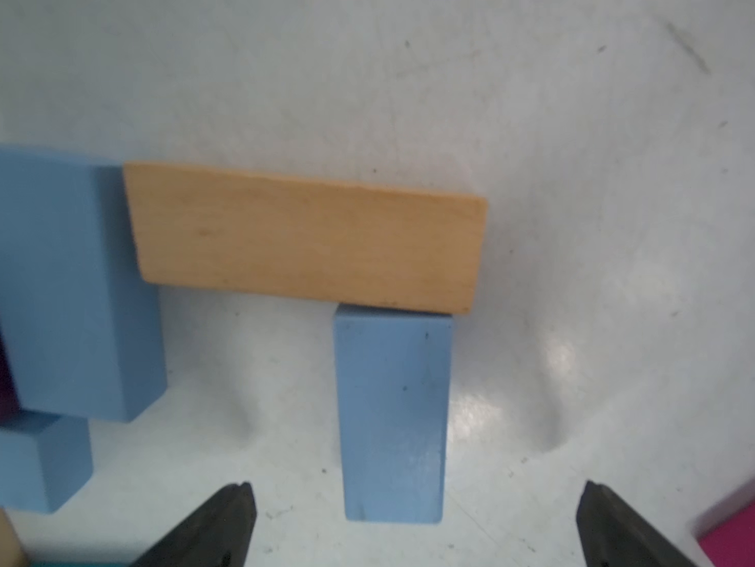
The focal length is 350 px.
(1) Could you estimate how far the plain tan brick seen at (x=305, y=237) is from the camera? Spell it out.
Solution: three inches
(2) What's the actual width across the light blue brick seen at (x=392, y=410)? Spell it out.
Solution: one inch
